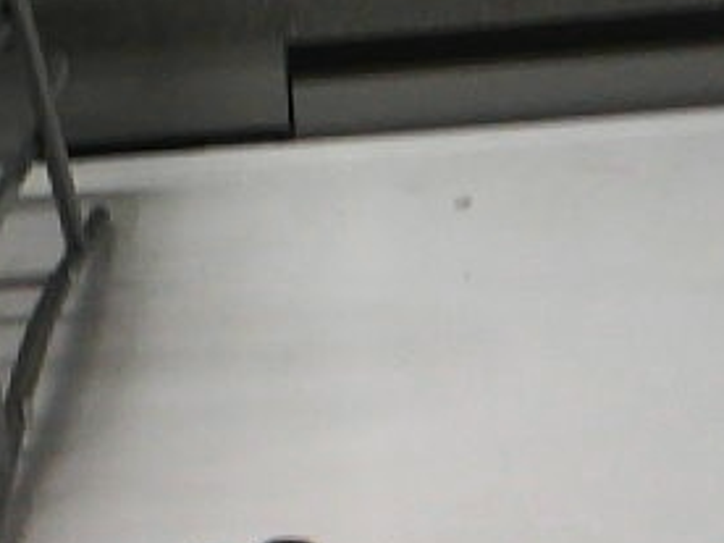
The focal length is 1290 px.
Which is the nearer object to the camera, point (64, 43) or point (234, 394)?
point (234, 394)

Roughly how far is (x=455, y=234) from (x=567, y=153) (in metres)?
0.103

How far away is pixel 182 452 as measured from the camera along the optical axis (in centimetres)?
45.3

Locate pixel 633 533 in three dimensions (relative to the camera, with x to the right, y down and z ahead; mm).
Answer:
(82, 80, 404)

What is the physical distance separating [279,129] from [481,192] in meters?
0.129

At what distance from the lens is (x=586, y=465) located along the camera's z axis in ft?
1.432

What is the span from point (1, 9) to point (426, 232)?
0.216m

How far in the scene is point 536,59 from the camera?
0.688 m

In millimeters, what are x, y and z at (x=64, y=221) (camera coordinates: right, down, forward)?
(-131, -22, 561)

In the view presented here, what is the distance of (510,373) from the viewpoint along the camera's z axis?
0.488 metres

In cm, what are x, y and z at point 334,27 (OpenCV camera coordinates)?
(-1.4, -12.5, 66.7)

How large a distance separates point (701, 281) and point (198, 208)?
0.238 m

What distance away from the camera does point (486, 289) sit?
0.546 metres

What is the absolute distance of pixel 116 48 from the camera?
2.201ft

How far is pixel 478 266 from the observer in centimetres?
56.5

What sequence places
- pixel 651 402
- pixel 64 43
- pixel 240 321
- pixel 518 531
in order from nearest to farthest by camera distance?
pixel 518 531, pixel 651 402, pixel 240 321, pixel 64 43

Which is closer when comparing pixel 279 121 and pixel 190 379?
pixel 190 379

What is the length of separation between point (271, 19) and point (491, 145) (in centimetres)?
13.1

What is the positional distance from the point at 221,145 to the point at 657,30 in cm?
23.3

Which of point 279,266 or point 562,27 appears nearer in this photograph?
point 279,266

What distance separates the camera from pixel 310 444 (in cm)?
45.5

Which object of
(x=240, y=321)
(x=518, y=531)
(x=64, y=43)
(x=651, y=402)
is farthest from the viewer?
(x=64, y=43)

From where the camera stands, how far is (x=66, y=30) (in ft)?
2.182
